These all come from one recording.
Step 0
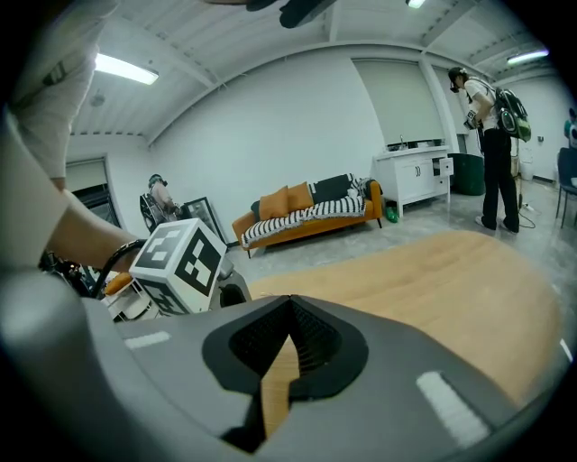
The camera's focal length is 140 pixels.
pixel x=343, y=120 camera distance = 1.33 m
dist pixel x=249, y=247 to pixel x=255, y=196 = 0.78 m
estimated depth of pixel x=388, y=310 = 0.22 m
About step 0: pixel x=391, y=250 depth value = 0.37 m
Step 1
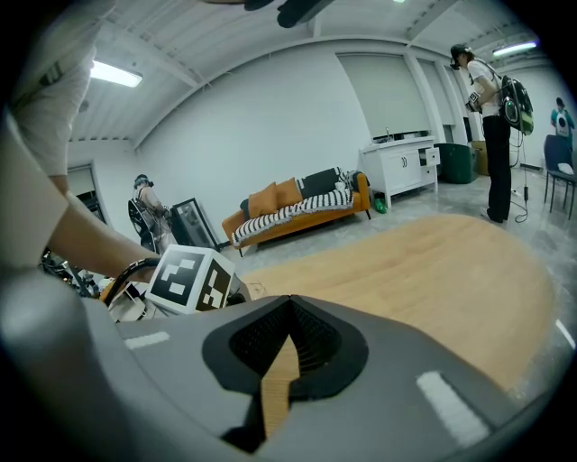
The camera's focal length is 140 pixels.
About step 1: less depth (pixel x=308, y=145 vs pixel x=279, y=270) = pixel x=279, y=270
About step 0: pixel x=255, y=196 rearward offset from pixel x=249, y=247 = 0.39 m
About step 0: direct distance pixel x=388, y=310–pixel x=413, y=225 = 1.31 m
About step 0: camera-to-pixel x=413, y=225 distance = 1.05 m
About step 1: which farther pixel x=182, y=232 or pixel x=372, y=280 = pixel x=182, y=232
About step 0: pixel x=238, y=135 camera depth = 1.59 m
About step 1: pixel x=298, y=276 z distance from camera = 0.37 m
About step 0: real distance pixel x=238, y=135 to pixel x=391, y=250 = 2.10 m
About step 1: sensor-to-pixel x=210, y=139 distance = 1.56 m
